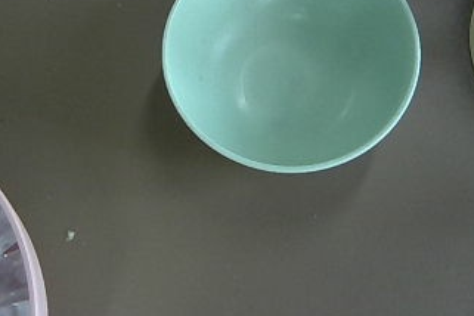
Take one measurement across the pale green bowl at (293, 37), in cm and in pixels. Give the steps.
Physical size ≈ 13.3 cm
Opposite edges: (163, 54), (420, 54)
Apparent size = 420 − 163 = 257 px
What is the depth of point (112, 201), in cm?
40.0
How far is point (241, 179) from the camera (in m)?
0.395
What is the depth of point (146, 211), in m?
0.395
